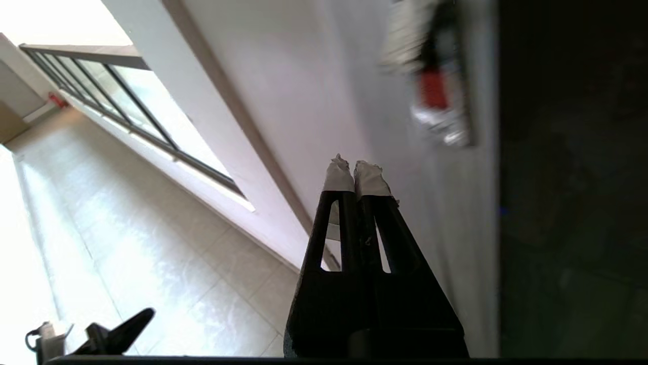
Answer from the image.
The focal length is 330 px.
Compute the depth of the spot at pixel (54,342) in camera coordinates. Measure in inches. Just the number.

19.1

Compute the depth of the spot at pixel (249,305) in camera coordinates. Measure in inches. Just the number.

70.5

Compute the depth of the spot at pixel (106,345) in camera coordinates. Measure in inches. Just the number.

20.3

